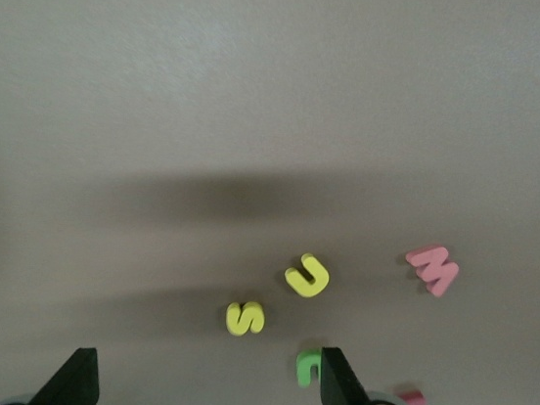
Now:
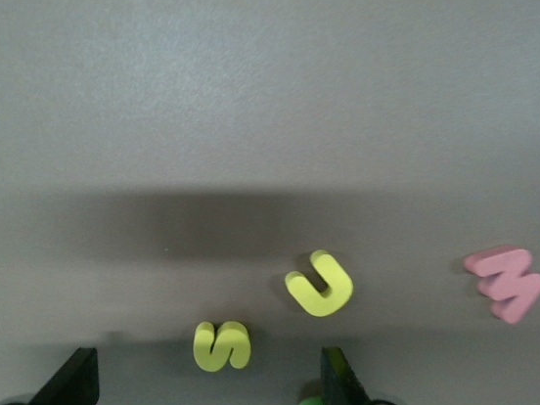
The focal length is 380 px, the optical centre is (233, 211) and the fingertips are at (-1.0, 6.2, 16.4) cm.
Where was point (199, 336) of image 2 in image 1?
[230, 312]
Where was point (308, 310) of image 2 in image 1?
[300, 293]
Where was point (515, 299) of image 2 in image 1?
[439, 280]
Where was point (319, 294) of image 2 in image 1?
[307, 283]
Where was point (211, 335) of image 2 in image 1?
[238, 311]
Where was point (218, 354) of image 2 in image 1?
[243, 323]
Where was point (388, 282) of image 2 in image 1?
[354, 272]
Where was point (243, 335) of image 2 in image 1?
[259, 310]
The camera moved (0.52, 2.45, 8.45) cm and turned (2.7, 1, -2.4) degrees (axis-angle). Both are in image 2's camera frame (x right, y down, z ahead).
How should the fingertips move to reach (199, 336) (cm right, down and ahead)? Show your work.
Same point in image 1: (230, 312)
Lens distortion: small
Without the rotation = (230, 312) rotated by (-2.7, -1, 2.4) degrees = (219, 331)
Shift in x = 219 − 199 = 20 px
Pixels from centre = 219 − 233 = -14 px
Depth = (focal length × move right − pixels from centre × move ahead) ÷ shift = (380 × 0.52 − (-14) × 8.45) ÷ 20 = (197.6 − (-118.3)) ÷ 20 = 315.9 ÷ 20 = 15.8 cm
Right of the camera = (x − centre x) × depth ÷ focal length = (199 − 233) × 15.8 ÷ 380 = -1.4 cm
Down from the camera = (y − centre y) × depth ÷ focal length = (336 − 211) × 15.8 ÷ 380 = 5.2 cm
From the fingertips = (right, down, depth) − fingertips = (-1.4, 5.2, 15.8) − (-1.0, 6.2, 16.4) = (-0.4, -1.0, -0.6) cm
Would closing now pinch that exact spot? maybe
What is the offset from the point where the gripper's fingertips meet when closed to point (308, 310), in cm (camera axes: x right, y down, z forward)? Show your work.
Same point in image 1: (300, 293)
Lens distortion: small
Without the rotation = (300, 293) rotated by (-2.7, -1, 2.4) degrees = (290, 314)
Shift in x = 290 − 308 = -18 px
Pixels from centre = 290 − 233 = 57 px
Depth = (focal length × move right − pixels from centre × move ahead) ÷ shift = (380 × 0.52 − 57 × 8.45) ÷ (-18) = (197.6 − 481.65) ÷ (-18) = -284.05 ÷ (-18) = 15.8 cm
Right of the camera = (x − centre x) × depth ÷ focal length = (308 − 233) × 15.8 ÷ 380 = 3.1 cm
Down from the camera = (y − centre y) × depth ÷ focal length = (310 − 211) × 15.8 ÷ 380 = 4.1 cm
From the fingertips = (right, down, depth) − fingertips = (3.1, 4.1, 15.8) − (-1.0, 6.2, 16.4) = (4.1, -2.1, -0.6) cm
Would closing now pinch that exact spot? no
